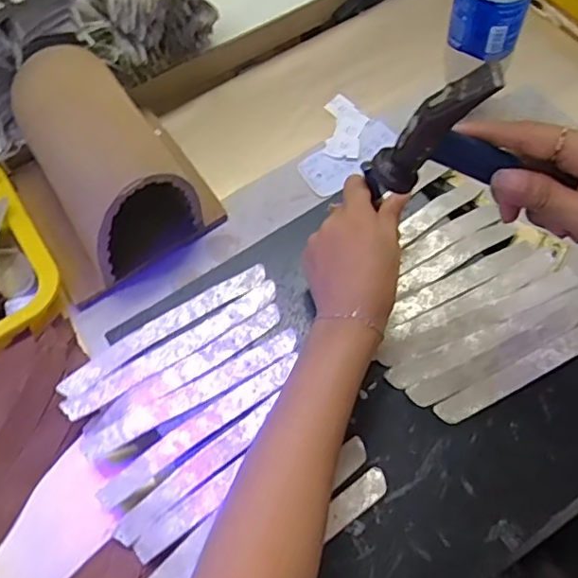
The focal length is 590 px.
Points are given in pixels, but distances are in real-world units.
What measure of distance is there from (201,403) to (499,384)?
0.229 m

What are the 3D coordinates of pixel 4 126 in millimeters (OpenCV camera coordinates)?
(-287, -164, 582)

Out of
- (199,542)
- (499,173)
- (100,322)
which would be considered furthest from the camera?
(100,322)

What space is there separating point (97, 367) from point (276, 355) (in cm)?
14.7

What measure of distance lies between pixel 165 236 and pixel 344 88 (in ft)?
0.893

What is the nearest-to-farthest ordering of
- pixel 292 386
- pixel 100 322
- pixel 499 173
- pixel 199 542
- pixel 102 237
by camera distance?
pixel 499 173 < pixel 292 386 < pixel 199 542 < pixel 102 237 < pixel 100 322

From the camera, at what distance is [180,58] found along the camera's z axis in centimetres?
62.0

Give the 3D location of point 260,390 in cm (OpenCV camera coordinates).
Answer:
(-2.2, 7.8, 47.0)

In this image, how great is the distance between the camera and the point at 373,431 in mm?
456

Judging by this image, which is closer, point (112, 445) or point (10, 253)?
point (112, 445)

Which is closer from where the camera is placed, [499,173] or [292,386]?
[499,173]

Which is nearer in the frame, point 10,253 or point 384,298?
point 384,298

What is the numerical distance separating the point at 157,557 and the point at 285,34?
0.573m

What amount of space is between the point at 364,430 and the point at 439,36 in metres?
0.478

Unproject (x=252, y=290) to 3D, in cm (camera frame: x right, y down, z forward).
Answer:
(-3.1, 0.1, 50.3)

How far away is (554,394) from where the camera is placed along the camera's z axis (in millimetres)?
459

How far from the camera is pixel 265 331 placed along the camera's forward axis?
0.488 meters

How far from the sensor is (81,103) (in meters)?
0.537

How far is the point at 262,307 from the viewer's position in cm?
49.6

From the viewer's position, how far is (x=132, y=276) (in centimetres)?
56.5

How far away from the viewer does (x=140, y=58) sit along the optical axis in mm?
575

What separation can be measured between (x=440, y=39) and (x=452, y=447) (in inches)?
18.69

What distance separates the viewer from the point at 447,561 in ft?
1.381
